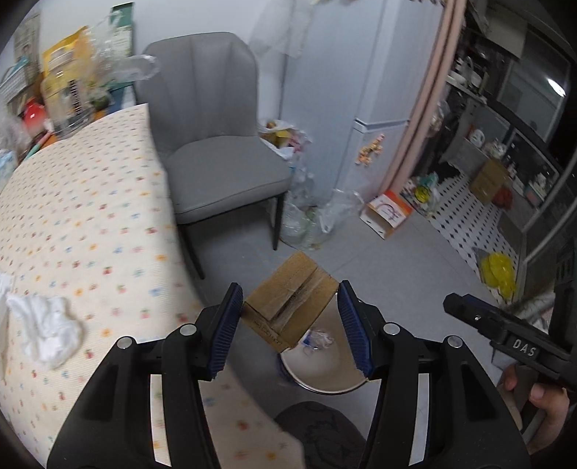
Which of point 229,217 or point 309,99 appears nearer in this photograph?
point 309,99

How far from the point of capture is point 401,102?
2.599 ft

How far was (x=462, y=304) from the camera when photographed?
14.1 centimetres

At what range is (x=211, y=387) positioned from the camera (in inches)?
4.56

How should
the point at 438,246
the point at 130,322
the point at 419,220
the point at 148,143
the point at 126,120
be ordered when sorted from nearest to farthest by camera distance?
the point at 130,322 < the point at 148,143 < the point at 126,120 < the point at 438,246 < the point at 419,220

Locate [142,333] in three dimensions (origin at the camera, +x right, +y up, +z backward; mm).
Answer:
(-102, -70, -123)

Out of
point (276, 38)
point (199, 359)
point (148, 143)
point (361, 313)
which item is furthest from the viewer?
point (276, 38)

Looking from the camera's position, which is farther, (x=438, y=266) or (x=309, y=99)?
(x=438, y=266)

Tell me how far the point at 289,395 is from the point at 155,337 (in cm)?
77.2

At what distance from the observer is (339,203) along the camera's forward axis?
941 mm

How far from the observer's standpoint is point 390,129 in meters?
0.900

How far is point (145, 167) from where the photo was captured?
0.237 m

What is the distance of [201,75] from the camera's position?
662mm

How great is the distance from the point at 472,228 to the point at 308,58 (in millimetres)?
1747

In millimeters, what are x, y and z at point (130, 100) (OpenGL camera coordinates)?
(-433, 363, -419)

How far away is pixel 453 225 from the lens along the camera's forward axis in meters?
1.397

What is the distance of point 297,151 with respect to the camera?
1055 mm

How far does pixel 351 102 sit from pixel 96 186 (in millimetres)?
874

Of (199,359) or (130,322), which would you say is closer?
(199,359)

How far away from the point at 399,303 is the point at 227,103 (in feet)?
3.874

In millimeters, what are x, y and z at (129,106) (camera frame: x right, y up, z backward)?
(-394, 314, -387)

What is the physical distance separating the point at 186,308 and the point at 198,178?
60.9cm

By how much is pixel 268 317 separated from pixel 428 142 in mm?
1707
